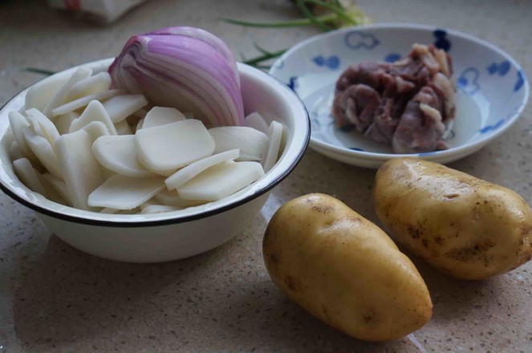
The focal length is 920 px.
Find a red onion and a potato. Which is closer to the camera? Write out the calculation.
Red onion: at (183, 74), depth ≈ 57.4 cm
Potato: at (344, 270), depth ≈ 49.4 cm
Depths: 49.4 < 57.4
Answer: potato
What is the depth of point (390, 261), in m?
0.496
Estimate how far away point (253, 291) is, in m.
0.551
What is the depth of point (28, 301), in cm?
54.6
